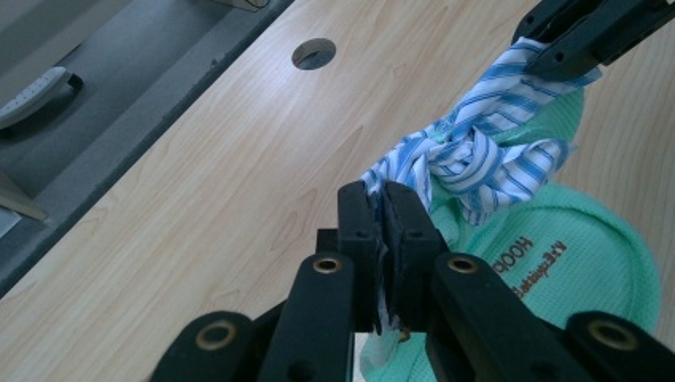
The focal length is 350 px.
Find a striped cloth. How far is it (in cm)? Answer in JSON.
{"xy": [492, 175], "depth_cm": 11.6}
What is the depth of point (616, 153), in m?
0.248
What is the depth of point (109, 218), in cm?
32.0
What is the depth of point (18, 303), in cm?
29.5
